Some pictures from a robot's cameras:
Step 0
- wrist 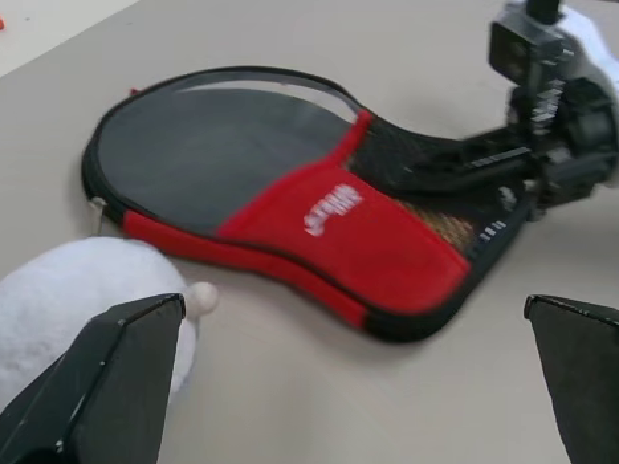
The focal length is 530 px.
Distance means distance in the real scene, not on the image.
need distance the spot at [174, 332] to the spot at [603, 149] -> about 23.6 cm
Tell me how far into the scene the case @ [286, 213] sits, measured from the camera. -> about 28.4 cm
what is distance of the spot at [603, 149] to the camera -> about 25.2 cm
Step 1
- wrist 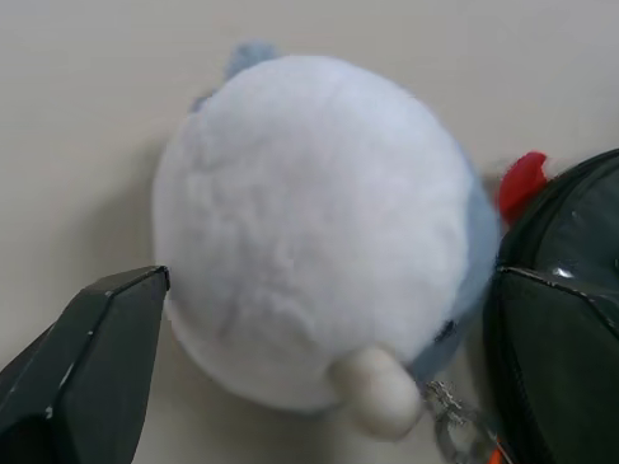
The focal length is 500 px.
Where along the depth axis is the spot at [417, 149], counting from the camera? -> about 9.9 cm
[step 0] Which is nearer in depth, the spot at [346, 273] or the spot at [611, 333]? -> the spot at [611, 333]
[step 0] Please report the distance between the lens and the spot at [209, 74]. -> about 42.2 cm
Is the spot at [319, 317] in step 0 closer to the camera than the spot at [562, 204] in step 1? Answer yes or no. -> no
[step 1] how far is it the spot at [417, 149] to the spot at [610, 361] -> about 4.9 cm
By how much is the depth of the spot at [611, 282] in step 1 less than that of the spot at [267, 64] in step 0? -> 30.0 cm
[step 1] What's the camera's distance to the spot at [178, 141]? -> about 10.9 cm
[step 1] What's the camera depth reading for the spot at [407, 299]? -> about 8.9 cm
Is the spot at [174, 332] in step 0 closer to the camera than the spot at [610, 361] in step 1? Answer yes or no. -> no
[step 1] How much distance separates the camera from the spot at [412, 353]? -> about 9.0 cm
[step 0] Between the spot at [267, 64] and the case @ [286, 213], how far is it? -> about 21.2 cm
